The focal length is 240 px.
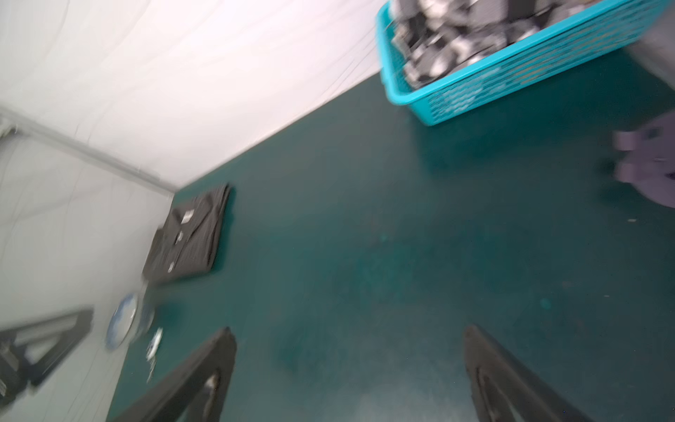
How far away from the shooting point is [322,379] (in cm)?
33.8

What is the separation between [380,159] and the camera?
0.441 metres

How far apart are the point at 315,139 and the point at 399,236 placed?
31.1cm

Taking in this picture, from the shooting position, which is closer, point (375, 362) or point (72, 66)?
point (375, 362)

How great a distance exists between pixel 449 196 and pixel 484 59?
0.171 meters

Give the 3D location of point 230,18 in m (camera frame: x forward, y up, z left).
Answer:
(0.468, 0.348, 0.225)

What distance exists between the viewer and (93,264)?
65.1 cm

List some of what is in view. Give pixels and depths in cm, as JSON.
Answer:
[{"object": "shirt", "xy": [190, 237], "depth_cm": 63.9}]

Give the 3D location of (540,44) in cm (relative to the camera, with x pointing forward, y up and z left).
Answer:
(29.5, 18.8, -24.5)

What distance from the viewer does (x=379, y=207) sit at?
403 millimetres

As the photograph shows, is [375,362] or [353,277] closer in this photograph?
[375,362]

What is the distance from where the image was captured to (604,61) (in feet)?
1.058

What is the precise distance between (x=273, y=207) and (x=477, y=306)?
422 mm

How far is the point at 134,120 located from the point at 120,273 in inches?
16.40

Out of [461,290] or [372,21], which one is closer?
[461,290]

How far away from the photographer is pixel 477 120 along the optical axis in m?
0.380

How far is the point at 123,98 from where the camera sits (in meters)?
0.583

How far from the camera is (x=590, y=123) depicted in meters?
0.302
